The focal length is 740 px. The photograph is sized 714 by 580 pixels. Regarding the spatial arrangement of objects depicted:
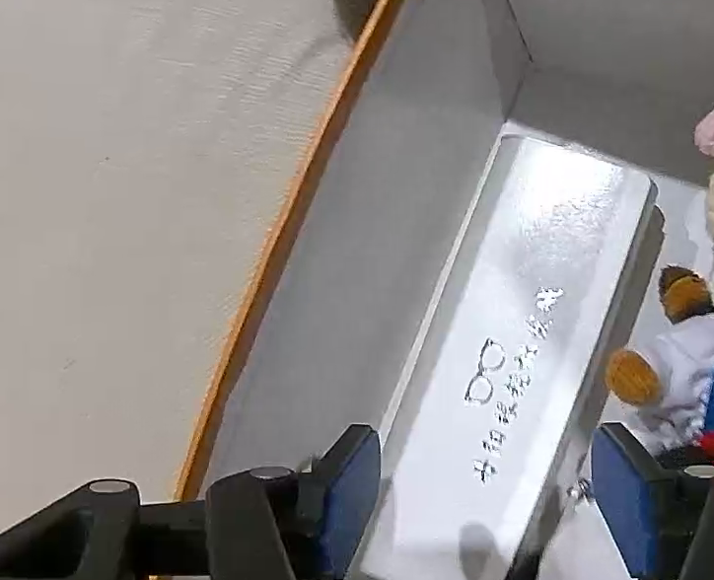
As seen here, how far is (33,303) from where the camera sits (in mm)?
366

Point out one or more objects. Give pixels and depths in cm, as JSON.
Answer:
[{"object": "box", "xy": [328, 162], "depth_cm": 18.4}]

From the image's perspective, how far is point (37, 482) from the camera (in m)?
0.346

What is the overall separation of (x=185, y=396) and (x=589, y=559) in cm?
19.6

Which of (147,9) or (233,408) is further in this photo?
(147,9)

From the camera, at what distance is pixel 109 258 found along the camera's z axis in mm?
345

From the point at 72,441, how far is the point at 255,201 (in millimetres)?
148

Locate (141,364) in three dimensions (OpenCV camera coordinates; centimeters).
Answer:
(-9.7, 3.3, 32.5)

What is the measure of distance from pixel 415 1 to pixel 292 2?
0.154 metres

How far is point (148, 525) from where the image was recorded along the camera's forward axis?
98mm

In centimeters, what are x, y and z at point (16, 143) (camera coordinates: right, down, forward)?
(-20.0, -8.3, 39.7)

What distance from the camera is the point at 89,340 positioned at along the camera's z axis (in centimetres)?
34.2

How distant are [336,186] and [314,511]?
0.332 feet

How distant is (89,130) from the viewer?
1.210 feet

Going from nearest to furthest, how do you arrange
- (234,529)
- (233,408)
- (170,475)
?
(234,529) → (233,408) → (170,475)

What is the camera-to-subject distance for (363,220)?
8.05 inches

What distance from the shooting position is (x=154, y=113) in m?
0.349

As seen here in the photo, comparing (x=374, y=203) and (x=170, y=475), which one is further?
(x=170, y=475)
